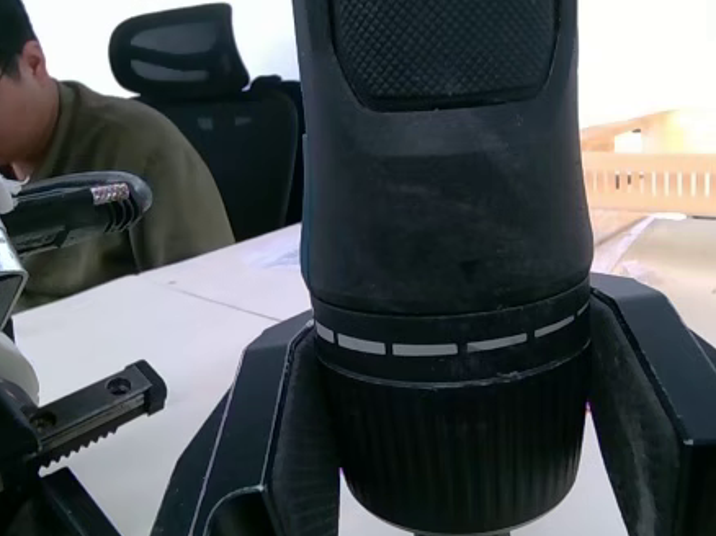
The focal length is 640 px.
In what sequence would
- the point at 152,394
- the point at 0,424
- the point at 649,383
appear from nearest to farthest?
the point at 649,383, the point at 0,424, the point at 152,394

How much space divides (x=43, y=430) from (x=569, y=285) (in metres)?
0.12

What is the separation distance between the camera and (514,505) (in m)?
0.08

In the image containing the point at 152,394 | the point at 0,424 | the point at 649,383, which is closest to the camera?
the point at 649,383

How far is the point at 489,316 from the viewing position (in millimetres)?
71

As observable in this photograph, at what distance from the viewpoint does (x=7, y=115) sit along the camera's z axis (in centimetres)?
87.6

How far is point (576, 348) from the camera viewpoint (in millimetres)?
79

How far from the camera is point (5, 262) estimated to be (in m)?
0.10

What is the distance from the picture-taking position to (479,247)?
70 mm

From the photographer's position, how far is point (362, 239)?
72 mm

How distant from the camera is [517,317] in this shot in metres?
0.07

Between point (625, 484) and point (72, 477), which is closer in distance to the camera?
point (625, 484)

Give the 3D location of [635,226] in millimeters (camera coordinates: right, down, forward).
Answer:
(233, -35, 526)

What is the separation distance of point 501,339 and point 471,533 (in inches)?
1.07

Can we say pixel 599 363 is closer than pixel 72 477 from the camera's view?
Yes

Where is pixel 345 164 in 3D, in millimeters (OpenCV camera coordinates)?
(-1, -11, 71)

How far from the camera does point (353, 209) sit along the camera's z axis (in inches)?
2.84

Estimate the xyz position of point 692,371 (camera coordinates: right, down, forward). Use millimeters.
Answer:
(35, 11, 65)

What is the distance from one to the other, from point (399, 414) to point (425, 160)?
3.0 cm

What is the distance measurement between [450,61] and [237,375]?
4.3 cm

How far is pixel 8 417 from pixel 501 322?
0.11m

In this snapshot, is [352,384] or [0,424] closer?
[352,384]

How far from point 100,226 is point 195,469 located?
89 mm
